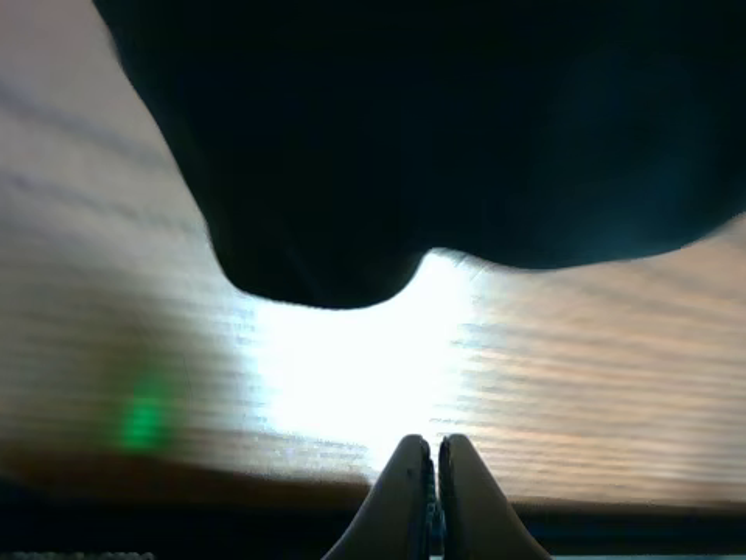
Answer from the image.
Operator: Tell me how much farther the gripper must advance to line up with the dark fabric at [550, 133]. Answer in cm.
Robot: 6.1
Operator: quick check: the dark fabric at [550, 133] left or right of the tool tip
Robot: right
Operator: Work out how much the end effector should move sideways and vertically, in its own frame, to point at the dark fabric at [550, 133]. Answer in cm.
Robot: 3.0 to the right, 4.9 up
